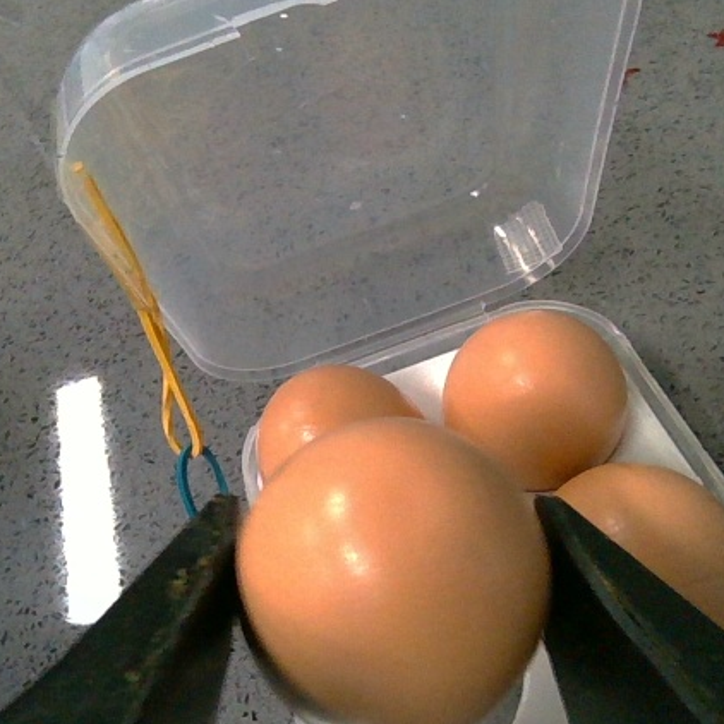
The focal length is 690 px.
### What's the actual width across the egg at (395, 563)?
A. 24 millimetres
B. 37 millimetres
B

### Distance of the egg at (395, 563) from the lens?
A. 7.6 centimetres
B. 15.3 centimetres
A

